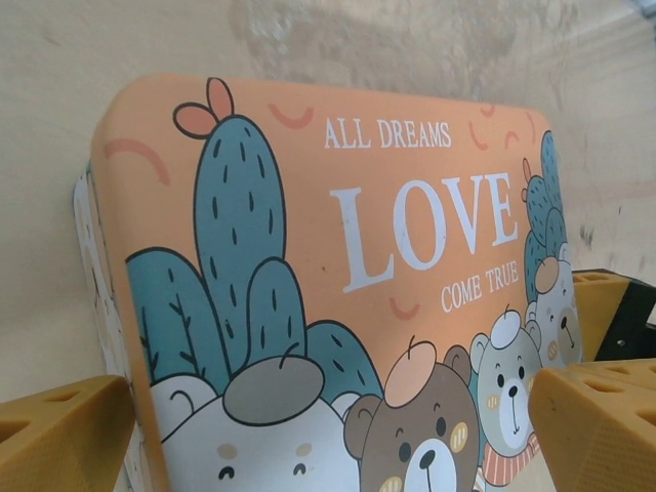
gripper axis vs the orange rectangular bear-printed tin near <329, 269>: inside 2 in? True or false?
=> True
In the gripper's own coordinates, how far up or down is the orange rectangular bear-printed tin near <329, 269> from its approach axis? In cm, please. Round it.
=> Shift 3 cm up.
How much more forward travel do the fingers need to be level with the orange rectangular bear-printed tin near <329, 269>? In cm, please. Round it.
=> 1 cm along the approach axis.
